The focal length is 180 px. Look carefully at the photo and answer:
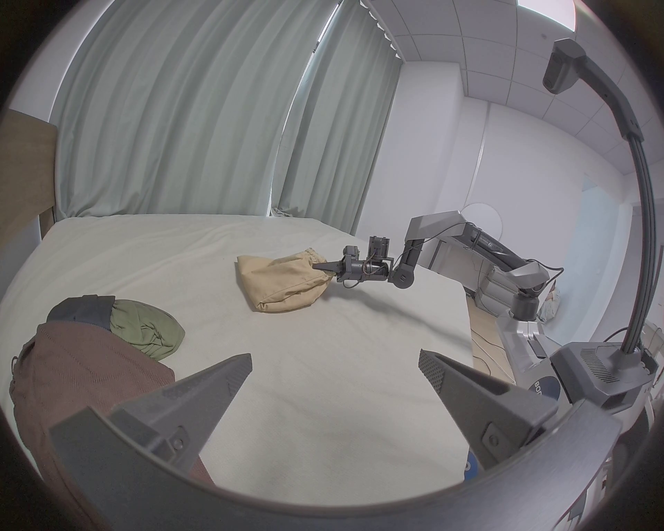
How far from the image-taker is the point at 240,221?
100.0 centimetres

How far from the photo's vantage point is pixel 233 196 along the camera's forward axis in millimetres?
1109

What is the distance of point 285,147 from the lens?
1.195 m

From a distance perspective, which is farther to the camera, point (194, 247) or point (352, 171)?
point (352, 171)

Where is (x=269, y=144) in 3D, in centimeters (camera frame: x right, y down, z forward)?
(-44.5, -87.3, 109.4)

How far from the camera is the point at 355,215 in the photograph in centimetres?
229.5

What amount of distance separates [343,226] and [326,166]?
2.662 feet

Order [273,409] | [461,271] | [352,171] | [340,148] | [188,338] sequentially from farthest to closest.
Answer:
[461,271], [352,171], [340,148], [188,338], [273,409]

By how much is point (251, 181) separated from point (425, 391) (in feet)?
4.697

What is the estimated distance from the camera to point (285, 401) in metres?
0.209

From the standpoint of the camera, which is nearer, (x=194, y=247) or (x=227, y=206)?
(x=194, y=247)

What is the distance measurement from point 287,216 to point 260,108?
2.896 feet

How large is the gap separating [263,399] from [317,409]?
0.252 ft

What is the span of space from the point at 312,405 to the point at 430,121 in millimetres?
2679

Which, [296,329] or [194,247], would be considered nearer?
[296,329]

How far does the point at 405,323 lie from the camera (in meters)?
0.473

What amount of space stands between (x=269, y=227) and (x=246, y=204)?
372 mm

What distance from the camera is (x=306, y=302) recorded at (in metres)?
0.413

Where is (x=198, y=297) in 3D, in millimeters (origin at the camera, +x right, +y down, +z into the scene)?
(-289, 68, 330)

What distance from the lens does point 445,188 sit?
2.222 metres

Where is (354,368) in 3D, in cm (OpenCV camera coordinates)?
(4.1, 18.5, 29.6)

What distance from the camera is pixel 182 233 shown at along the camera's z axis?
59.5 cm

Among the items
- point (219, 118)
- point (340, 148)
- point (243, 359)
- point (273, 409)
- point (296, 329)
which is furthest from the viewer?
point (340, 148)
